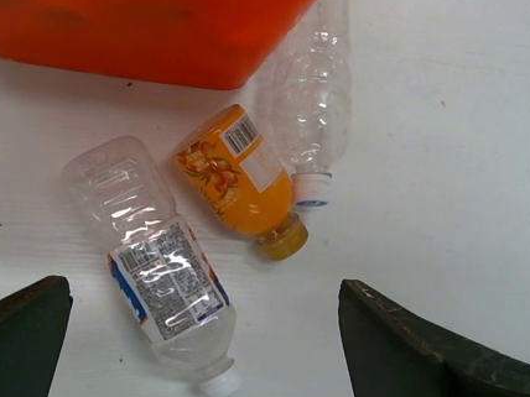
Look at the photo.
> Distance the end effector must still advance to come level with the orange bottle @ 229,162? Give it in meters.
0.171 meters ahead.
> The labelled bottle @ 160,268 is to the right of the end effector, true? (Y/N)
N.
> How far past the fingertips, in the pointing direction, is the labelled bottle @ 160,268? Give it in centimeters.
I'd say 10.6 centimeters.
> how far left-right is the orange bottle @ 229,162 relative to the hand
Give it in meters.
Should be 0.012 meters right.
